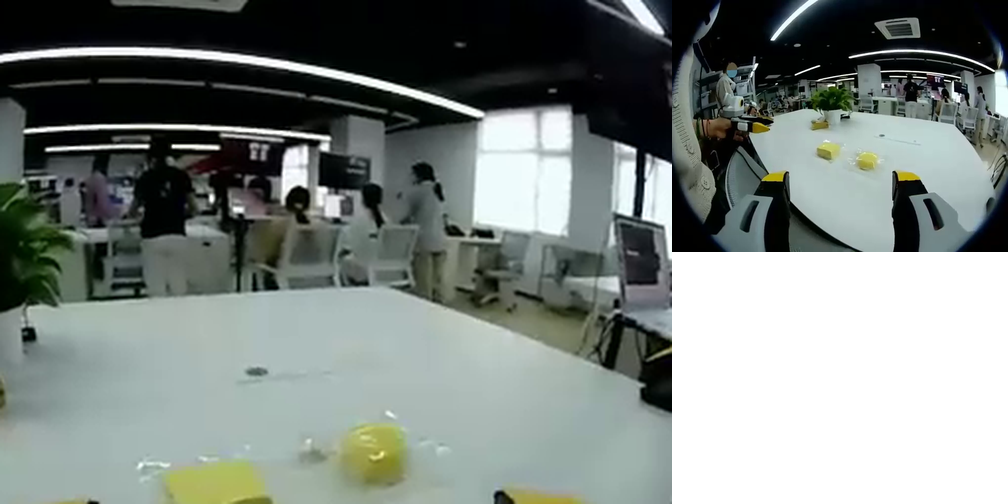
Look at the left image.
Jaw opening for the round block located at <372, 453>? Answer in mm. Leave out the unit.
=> 73
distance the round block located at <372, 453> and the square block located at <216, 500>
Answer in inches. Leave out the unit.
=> 7.0
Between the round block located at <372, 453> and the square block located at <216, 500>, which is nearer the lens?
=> square block
